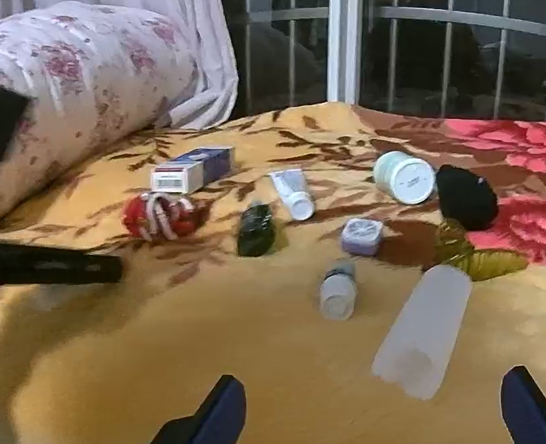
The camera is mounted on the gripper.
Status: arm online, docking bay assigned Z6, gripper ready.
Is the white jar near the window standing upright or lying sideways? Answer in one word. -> Sideways
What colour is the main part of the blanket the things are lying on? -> It is mostly a golden yellow.
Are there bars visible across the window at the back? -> Yes, there are.
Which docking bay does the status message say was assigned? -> The assigned docking bay is Z6.
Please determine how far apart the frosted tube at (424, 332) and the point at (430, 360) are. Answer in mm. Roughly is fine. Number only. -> 21
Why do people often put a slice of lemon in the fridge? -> A slice of lemon can help freshen the air and reduce unpleasant smells.
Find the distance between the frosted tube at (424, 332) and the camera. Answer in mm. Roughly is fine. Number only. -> 172
